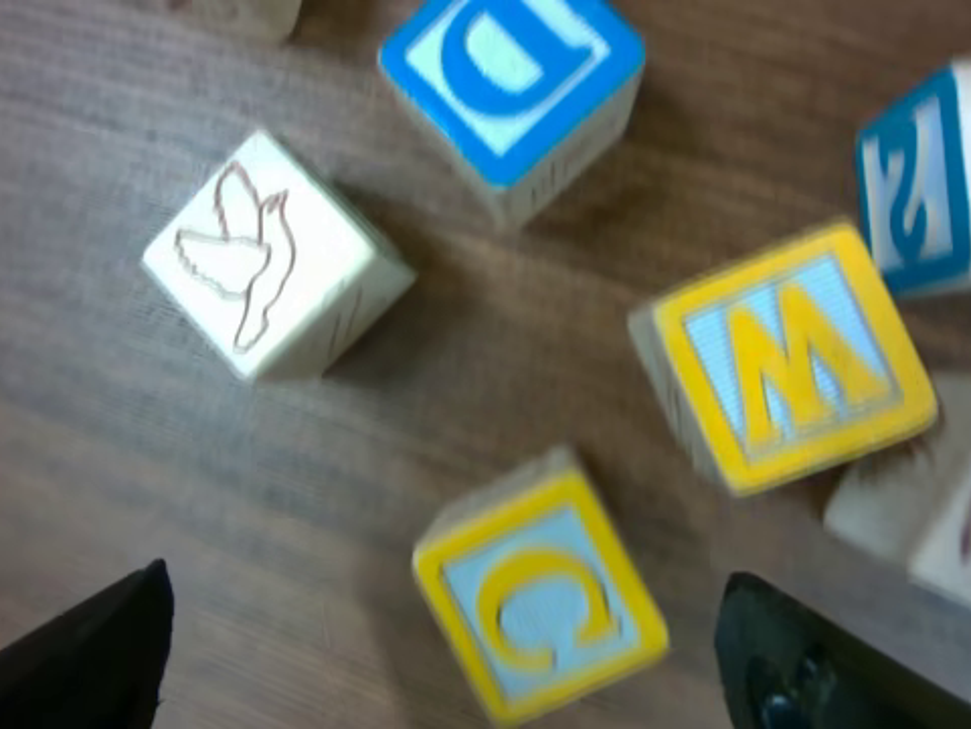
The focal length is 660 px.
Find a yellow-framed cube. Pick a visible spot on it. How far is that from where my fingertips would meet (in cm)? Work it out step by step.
Where the fingertips would meet: pixel (443, 603), depth ≈ 9.5 cm
Yellow-framed cube: pixel (539, 598), depth ≈ 9.7 cm
Ahead = object depth − fingertip depth = 9.7 − 9.5 = 0.2 cm
Right of the fingertips ≈ 1.4 cm
Down from the fingertips ≈ 0.0 cm
Total distance = √(ahead² + right² + down²) = √(0.2² + 1.4² + 0.0²) = 1.4 cm
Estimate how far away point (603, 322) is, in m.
0.125
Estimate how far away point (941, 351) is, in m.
0.115
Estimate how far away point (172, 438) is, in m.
0.139
